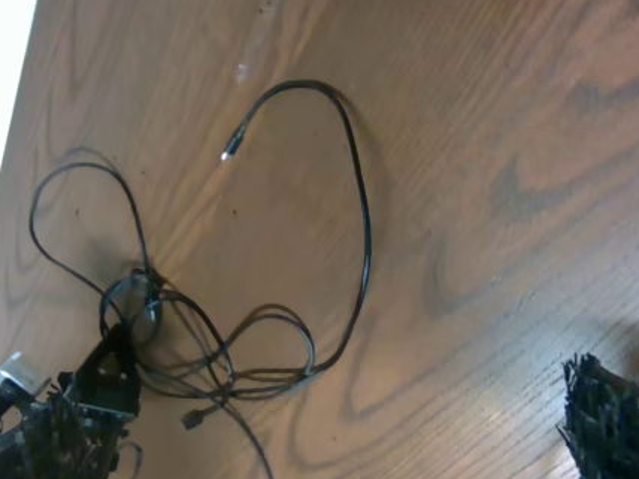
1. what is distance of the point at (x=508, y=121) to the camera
32.1 cm
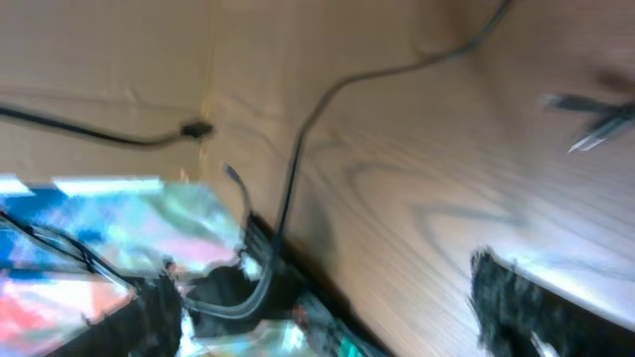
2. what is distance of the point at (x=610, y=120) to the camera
20.9 cm
